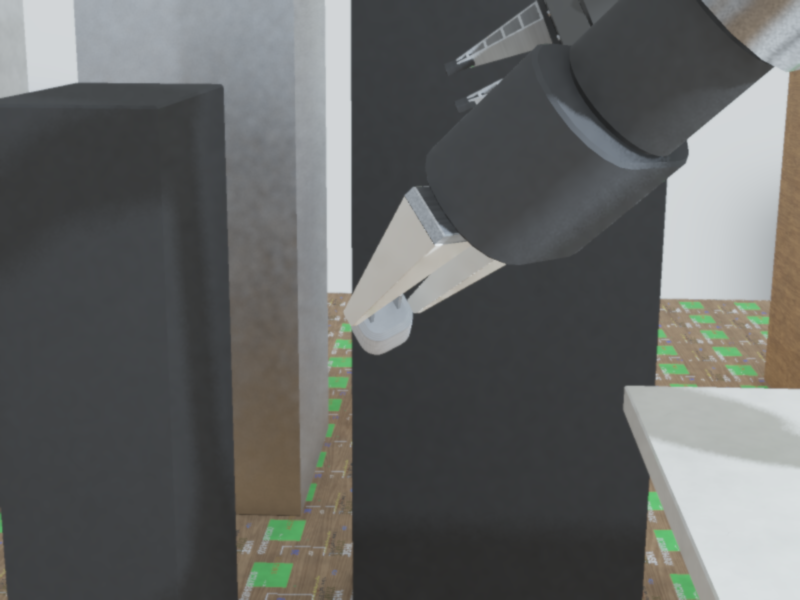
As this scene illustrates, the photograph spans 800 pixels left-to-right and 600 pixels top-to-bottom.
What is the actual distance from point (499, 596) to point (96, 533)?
891mm

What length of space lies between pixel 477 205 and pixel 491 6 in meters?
1.677

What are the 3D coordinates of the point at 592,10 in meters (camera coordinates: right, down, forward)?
(0.151, -0.228, 0.947)

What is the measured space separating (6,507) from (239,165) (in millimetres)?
1219

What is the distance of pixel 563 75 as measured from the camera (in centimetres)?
41.2

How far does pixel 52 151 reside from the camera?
1.558 meters

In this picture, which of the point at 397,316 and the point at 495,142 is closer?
the point at 495,142

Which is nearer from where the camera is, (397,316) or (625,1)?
(625,1)

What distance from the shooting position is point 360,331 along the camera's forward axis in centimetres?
50.3

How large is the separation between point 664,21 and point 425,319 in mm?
1781

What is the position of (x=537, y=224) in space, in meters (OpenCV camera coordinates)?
(0.048, -0.026, 0.420)

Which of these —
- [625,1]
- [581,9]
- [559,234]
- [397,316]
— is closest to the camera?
[625,1]

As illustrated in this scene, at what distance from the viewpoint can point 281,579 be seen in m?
2.611

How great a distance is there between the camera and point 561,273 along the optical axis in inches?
83.90

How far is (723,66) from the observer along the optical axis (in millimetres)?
386

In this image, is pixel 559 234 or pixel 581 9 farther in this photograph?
pixel 581 9

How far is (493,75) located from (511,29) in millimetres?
1058

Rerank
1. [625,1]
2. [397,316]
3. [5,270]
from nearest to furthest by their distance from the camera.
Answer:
[625,1]
[397,316]
[5,270]

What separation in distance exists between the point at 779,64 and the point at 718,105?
2.6cm

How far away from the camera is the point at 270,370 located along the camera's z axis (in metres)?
2.843

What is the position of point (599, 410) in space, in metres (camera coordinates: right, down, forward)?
(0.363, 0.201, 2.188)

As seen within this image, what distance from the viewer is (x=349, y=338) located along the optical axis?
14.732 ft

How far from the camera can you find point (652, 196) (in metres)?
2.091
